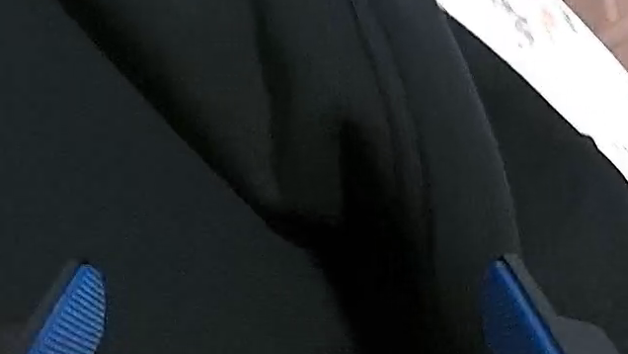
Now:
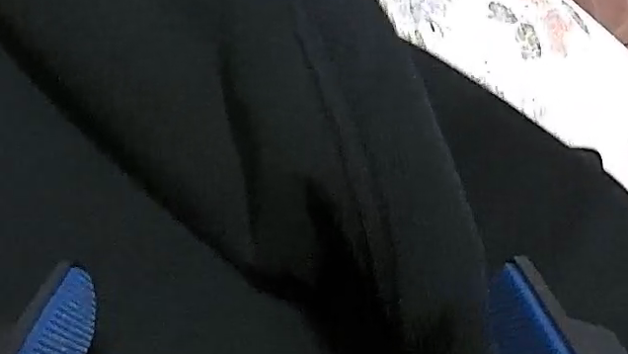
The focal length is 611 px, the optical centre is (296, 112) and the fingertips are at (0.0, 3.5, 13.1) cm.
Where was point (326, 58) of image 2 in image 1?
[370, 12]
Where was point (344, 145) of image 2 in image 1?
[388, 93]
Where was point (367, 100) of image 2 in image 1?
[410, 56]
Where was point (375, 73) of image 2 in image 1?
[418, 33]
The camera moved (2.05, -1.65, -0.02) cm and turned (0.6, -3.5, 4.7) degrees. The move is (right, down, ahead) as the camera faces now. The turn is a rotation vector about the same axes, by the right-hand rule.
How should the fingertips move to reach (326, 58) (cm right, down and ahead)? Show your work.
In image 1: (370, 12)
Lens distortion: small
Corrected for the turn = (370, 12) rotated by (-0.6, 3.5, -4.7) degrees = (400, 10)
Shift in x = 400 - 326 = 74 px
Pixels from centre = 400 - 296 = 104 px
Depth = (focal length * move right - pixels from centre * move ahead) / shift = (611 * 2.05 - 104 * (-0.02)) / 74 = (1252.55 - (-2.08)) / 74 = 1254.63 / 74 = 17.0 cm
Right of the camera = (x - centre x) * depth / focal length = (326 - 296) * 17.0 / 611 = 0.8 cm
Down from the camera = (y - centre y) * depth / focal length = (58 - 112) * 17.0 / 611 = -1.5 cm
Offset = (right, down, depth) - fingertips = (0.8, -1.5, 17.0) - (0.0, 3.5, 13.1) = (0.8, -5.0, 3.9) cm
Between the fingers? no
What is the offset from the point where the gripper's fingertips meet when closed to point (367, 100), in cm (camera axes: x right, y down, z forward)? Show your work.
In image 1: (410, 56)
Lens distortion: small
Corrected for the turn = (410, 56) rotated by (-0.6, 3.5, -4.7) degrees = (444, 51)
Shift in x = 444 - 367 = 77 px
Pixels from centre = 444 - 296 = 148 px
Depth = (focal length * move right - pixels from centre * move ahead) / shift = (611 * 2.05 - 148 * (-0.02)) / 77 = (1252.55 - (-2.96)) / 77 = 1255.51 / 77 = 16.3 cm
Right of the camera = (x - centre x) * depth / focal length = (367 - 296) * 16.3 / 611 = 1.9 cm
Down from the camera = (y - centre y) * depth / focal length = (100 - 112) * 16.3 / 611 = -0.3 cm
Offset = (right, down, depth) - fingertips = (1.9, -0.3, 16.3) - (0.0, 3.5, 13.1) = (1.9, -3.8, 3.2) cm
Between the fingers? no
